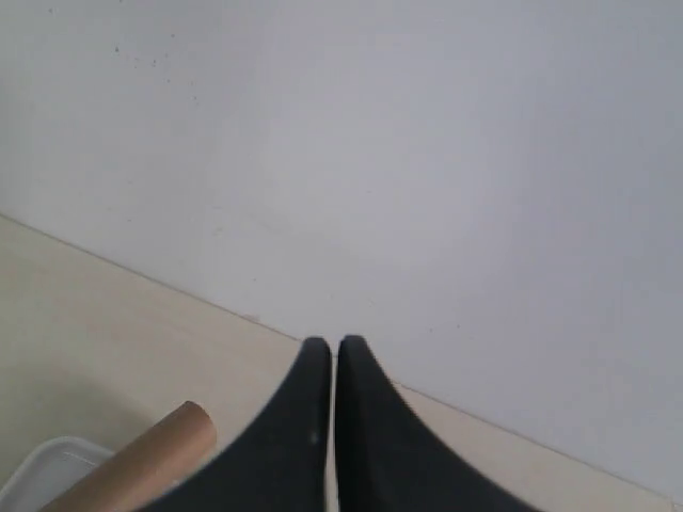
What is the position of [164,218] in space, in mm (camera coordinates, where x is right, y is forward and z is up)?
(-217, 655, 19)

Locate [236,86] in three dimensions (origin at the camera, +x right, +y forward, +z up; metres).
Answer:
(-0.105, 0.537, 0.149)

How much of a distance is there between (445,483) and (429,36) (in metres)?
0.45

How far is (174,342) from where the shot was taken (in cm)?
65.1

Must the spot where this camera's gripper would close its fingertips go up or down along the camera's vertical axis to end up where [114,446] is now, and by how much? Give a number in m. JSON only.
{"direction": "down", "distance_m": 0.179}

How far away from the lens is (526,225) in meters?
0.54

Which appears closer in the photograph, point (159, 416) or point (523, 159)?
point (523, 159)

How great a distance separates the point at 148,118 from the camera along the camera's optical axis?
0.59 m

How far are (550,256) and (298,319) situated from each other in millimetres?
319

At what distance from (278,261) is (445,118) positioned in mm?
270

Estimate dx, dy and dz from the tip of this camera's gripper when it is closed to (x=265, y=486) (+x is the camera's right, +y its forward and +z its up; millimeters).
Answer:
(-8, -57, 2)

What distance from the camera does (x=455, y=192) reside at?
0.54 m

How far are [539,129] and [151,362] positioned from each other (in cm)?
49.0

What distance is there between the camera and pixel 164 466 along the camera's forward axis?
471 mm

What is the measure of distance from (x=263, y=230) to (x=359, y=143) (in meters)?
0.17

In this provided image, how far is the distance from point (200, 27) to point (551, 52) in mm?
324

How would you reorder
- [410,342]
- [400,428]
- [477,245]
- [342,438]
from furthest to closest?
1. [410,342]
2. [477,245]
3. [342,438]
4. [400,428]

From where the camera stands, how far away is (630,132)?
18.28 inches

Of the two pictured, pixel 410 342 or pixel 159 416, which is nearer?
pixel 159 416

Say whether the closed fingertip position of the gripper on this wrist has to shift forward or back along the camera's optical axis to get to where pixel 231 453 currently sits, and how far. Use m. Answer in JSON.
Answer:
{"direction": "back", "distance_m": 0.049}

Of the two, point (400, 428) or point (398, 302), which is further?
point (398, 302)

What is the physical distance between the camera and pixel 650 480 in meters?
0.68

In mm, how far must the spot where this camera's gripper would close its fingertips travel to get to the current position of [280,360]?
579

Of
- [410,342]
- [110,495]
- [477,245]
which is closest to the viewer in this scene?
[110,495]

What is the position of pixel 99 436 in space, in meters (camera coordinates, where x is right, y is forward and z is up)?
(-0.239, 0.528, -0.202)

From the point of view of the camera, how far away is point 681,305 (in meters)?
0.54

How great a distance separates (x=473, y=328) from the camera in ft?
2.04
